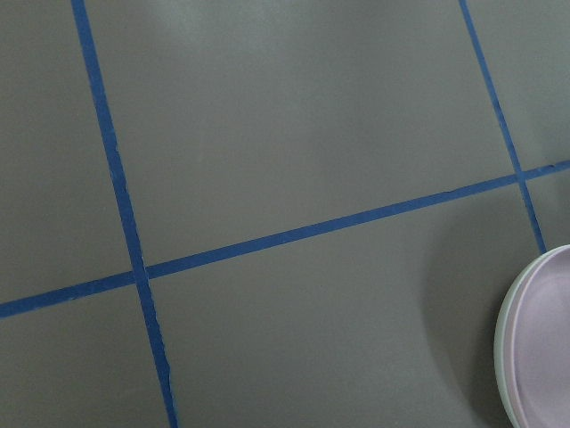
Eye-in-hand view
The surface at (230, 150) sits thirty-six centimetres from the camera.
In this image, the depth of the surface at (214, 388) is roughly thirty-two centimetres.
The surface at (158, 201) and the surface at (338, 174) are sixteen centimetres apart.
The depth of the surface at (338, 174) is thirty-nine centimetres.
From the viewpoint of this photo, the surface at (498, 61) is forty-seven centimetres away.
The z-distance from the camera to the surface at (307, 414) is thirty-four centimetres.
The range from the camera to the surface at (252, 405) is thirty-three centimetres.
